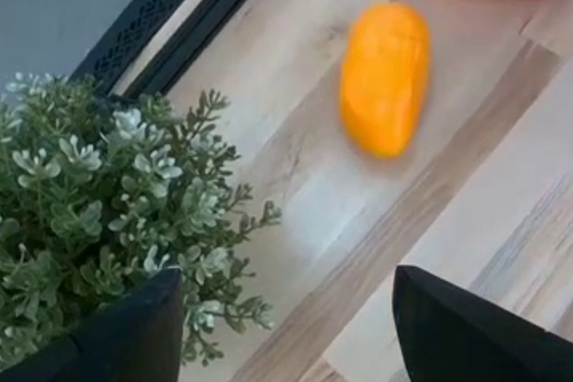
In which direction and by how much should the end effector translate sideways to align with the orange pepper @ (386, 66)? Should be 85 millimeters right.
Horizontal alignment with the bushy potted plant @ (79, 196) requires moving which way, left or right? Looks like left.
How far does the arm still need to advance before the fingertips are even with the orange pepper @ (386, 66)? Approximately 256 millimeters.
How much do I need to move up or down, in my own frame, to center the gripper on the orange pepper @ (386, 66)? Roughly 22 millimeters up.
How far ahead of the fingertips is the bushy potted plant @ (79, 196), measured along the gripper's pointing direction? Roughly 104 millimeters.
